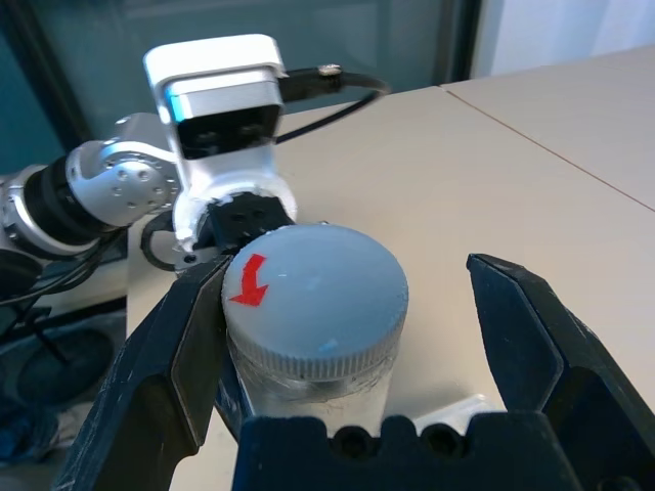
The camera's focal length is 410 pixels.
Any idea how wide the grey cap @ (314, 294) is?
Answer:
49 millimetres
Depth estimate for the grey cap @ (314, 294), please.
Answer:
109 millimetres
